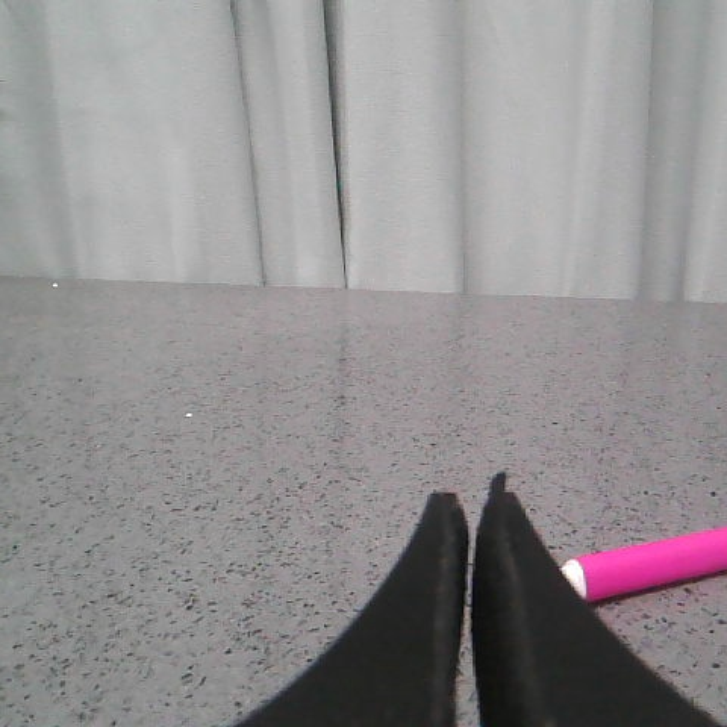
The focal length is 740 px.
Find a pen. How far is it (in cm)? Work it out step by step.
Pixel: (700, 553)
Edge pixels: (704, 531), (713, 575)
Apparent size = √((713 - 704)² + (575 - 531)²) = 45 px
Physical size ≈ 1.6 cm
Distance from the camera = focal length · physical size / apparent size = 740 · 1.6 / 45 = 26.3 cm
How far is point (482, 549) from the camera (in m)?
0.096
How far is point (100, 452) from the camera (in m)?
0.365
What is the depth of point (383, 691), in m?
0.064
